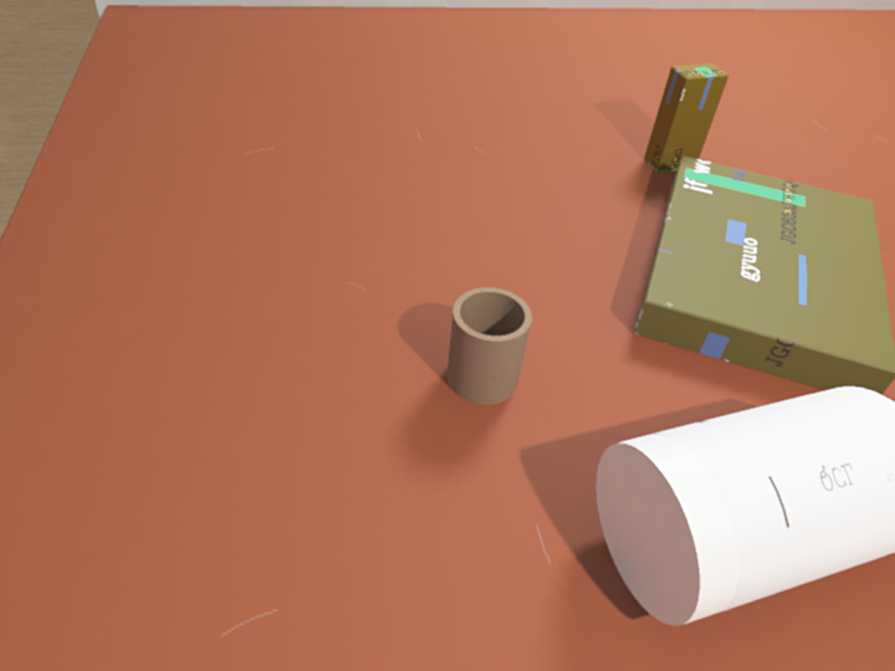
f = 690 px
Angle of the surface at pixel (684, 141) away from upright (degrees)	0 deg
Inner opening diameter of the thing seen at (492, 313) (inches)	1.2 in
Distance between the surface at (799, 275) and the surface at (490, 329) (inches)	7.1 in
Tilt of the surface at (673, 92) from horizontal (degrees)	90 deg
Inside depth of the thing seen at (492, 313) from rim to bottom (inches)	1.5 in
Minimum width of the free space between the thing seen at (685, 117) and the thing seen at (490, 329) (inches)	8.9 in
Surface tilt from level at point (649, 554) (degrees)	90 deg
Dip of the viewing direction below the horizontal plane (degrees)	44 deg
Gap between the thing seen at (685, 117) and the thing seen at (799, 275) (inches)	0.7 in
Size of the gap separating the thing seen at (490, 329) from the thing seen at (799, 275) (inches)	2.8 in
